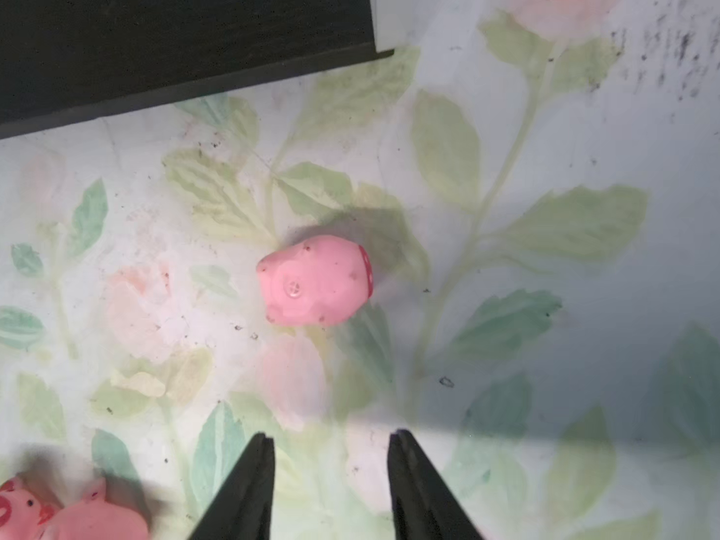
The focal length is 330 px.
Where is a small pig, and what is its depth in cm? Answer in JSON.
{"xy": [9, 514], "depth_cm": 14.2}
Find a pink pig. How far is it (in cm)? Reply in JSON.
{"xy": [316, 277], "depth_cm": 11.6}
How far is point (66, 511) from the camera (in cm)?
14.5
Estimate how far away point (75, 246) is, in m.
0.163
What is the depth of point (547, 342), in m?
0.131
